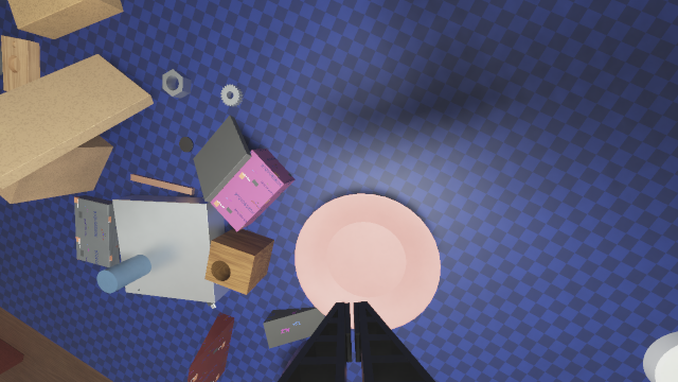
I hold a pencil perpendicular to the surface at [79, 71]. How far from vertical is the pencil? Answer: 46°
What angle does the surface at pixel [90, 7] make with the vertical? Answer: 0°
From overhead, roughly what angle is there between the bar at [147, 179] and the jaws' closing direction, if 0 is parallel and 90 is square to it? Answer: 13°
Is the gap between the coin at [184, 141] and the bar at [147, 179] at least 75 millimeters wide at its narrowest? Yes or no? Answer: no
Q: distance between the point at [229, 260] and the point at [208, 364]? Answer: 175 millimeters
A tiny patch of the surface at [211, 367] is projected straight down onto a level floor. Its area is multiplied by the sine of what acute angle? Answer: 0°
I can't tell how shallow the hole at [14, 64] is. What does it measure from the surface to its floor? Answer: 7 millimeters
